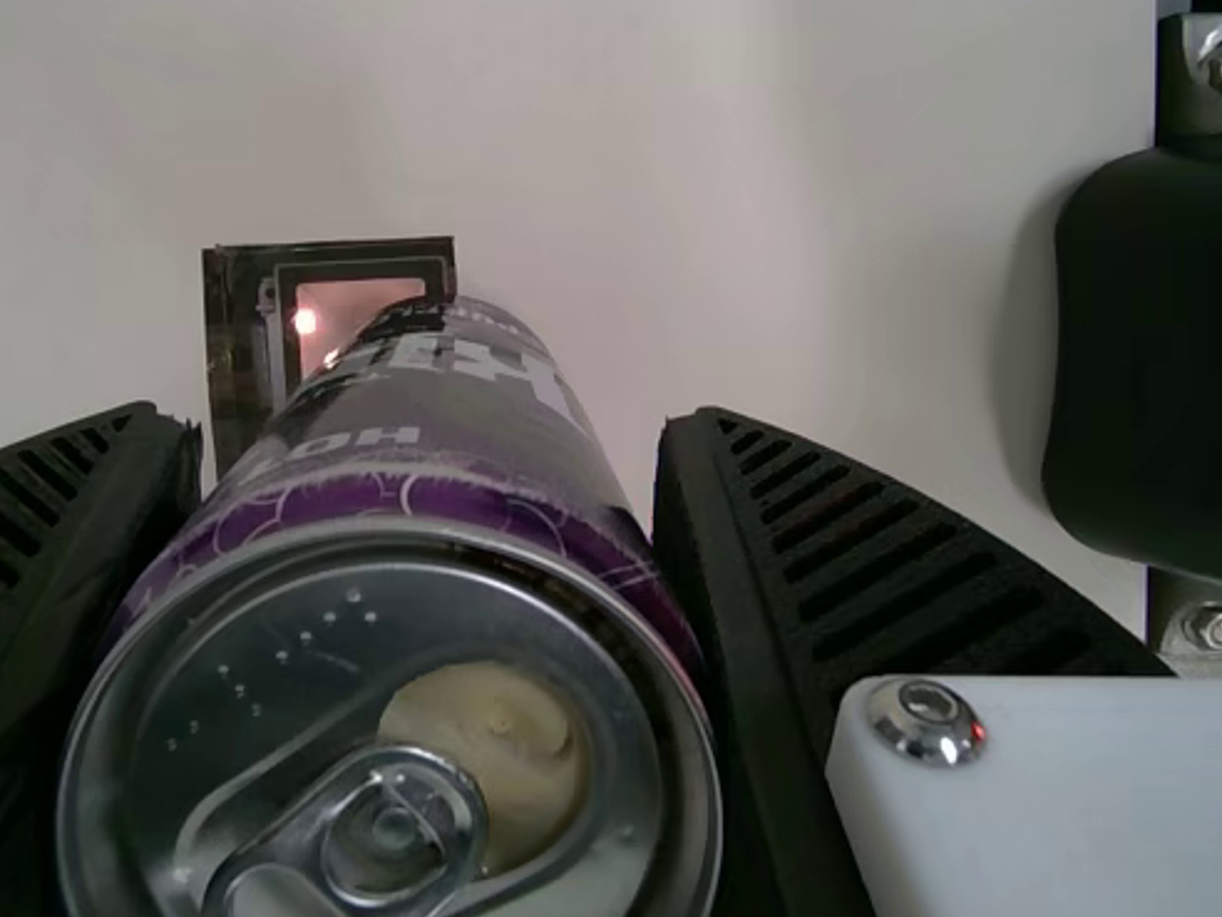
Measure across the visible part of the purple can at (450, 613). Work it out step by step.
Real size ≈ 5.0 cm
Opposite edges: (117, 613), (679, 613)
Size in the image = 679 - 117 = 562 px
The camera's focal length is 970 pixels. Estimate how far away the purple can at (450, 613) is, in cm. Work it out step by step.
Depth = focal length * real size / size in the image = 970 * 5.0 / 562 = 8.6 cm
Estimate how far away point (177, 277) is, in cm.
22.7
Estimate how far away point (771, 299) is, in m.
0.227
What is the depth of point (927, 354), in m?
0.228
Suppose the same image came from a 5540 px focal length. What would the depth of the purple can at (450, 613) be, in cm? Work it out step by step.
Depth = focal length * real size / size in the image = 5540 * 5.0 / 562 = 49.3 cm
